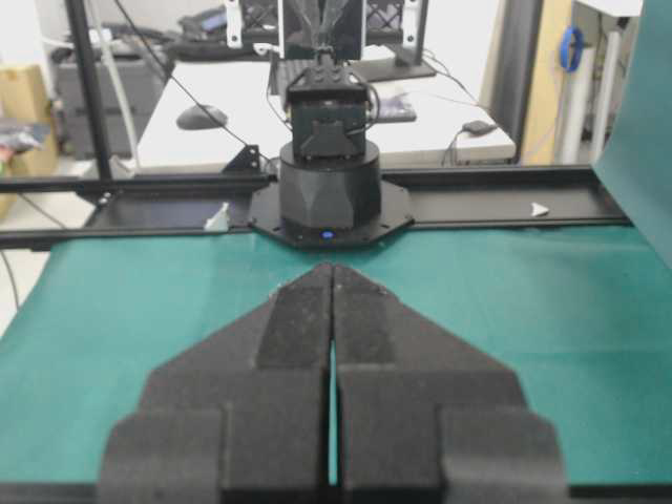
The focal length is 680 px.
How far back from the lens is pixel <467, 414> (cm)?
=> 8.4 centimetres
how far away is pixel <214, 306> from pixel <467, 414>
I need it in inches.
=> 24.5 inches
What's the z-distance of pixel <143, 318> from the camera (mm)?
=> 674 millimetres
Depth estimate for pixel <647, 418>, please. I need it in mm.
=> 544 millimetres
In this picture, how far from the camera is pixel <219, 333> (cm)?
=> 10.9 centimetres
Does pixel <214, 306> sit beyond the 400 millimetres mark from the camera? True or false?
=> true
